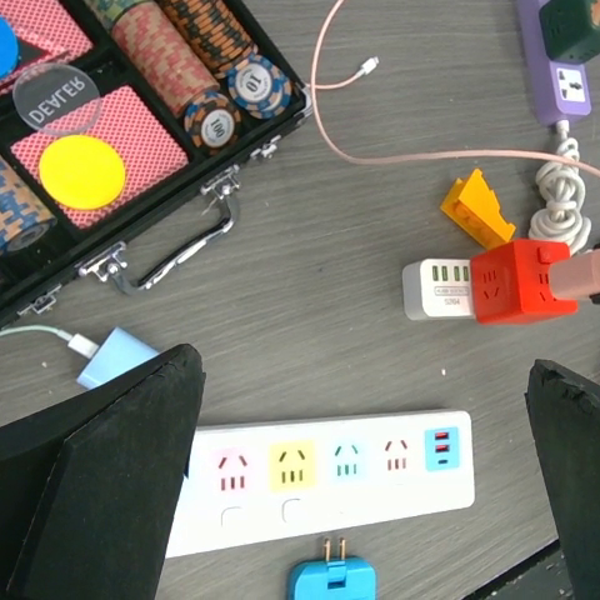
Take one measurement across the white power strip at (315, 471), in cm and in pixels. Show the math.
True span ≈ 7.9 cm
Opposite edges: (307, 421), (325, 530)
Apparent span = sqrt((325 - 307)^2 + (530 - 421)^2) = 110 px
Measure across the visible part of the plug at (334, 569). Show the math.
True span ≈ 6.1 cm
Opposite edges: (293, 569), (373, 569)
Apparent span = 373 - 293 = 80 px
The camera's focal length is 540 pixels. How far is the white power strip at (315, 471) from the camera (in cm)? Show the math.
Depth = focal length * true span / apparent span = 540 * 7.9 / 110 = 38.8 cm
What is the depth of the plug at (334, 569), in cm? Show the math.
Depth = focal length * true span / apparent span = 540 * 6.1 / 80 = 41.2 cm
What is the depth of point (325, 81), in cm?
46.4
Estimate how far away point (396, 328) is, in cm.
46.7
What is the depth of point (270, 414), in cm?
41.0
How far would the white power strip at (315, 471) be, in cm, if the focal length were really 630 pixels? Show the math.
Depth = focal length * true span / apparent span = 630 * 7.9 / 110 = 45.2 cm
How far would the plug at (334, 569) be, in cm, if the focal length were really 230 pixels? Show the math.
Depth = focal length * true span / apparent span = 230 * 6.1 / 80 = 17.5 cm
